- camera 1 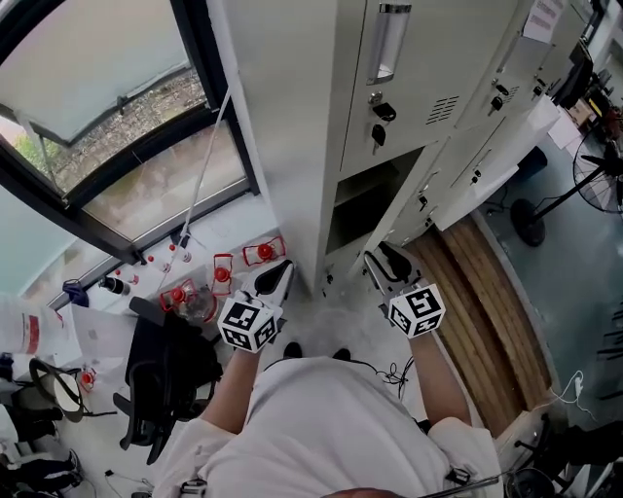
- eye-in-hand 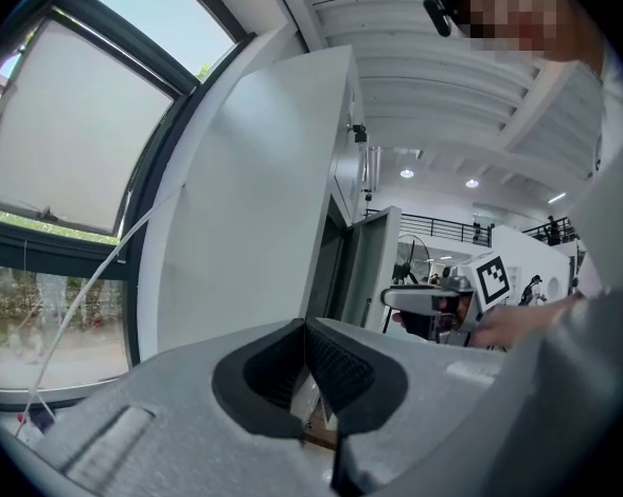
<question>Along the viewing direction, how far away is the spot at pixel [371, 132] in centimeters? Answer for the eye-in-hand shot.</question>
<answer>145.2</answer>
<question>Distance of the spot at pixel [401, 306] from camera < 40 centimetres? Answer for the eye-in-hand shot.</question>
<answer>yes</answer>
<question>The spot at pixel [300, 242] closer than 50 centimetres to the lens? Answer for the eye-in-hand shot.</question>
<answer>yes</answer>
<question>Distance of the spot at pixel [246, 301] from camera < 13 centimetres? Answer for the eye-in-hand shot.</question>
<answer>no</answer>
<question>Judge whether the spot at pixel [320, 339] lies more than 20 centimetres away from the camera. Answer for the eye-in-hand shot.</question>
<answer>no</answer>
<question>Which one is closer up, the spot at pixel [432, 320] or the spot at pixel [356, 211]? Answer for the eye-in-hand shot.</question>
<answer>spot at pixel [432, 320]</answer>
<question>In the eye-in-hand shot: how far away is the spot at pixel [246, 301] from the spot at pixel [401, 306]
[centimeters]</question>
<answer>22.6</answer>
